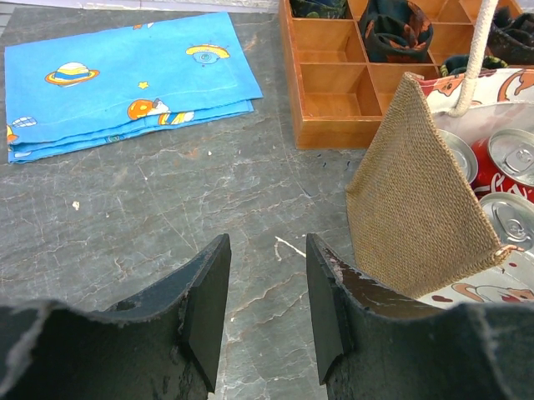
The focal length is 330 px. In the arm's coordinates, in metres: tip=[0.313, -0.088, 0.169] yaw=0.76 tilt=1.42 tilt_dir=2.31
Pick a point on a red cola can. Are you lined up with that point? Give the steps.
Red cola can: at (505, 154)
Going straight down, the gripper lands at: (256, 313)
Error right in the image ≈ 0.181 m
Error up in the image ≈ 0.090 m
Image right, in the arm's axes = (cos(yaw), sin(yaw)) = (cos(0.76), sin(0.76)) = (0.725, 0.689)
Image up, in the arm's axes = (-sin(yaw), cos(yaw)) = (-0.689, 0.725)
Move = error right × image right + error up × image up = 0.181 × (0.725, 0.689) + 0.090 × (-0.689, 0.725) = (0.069, 0.190) m
Goal = tip + move = (0.313, -0.088) + (0.069, 0.190) = (0.382, 0.102) m
Length of the move = √(0.069² + 0.190²) = 0.202 m
Lined up (within 0.02 m)? 0.202 ≥ 0.02, so no
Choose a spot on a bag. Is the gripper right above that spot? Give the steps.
Bag: at (423, 233)
Going straight down, the gripper lands at: (256, 313)
Error right in the image ≈ 0.108 m
Error up in the image ≈ 0.031 m
Image right, in the arm's axes = (cos(yaw), sin(yaw)) = (cos(0.76), sin(0.76)) = (0.725, 0.689)
Image up, in the arm's axes = (-sin(yaw), cos(yaw)) = (-0.689, 0.725)
Move = error right × image right + error up × image up = 0.108 × (0.725, 0.689) + 0.031 × (-0.689, 0.725) = (0.057, 0.097) m
Goal = tip + move = (0.313, -0.088) + (0.057, 0.097) = (0.370, 0.009) m
Length of the move = √(0.057² + 0.097²) = 0.113 m
Lined up (within 0.02 m)? 0.113 ≥ 0.02, so no
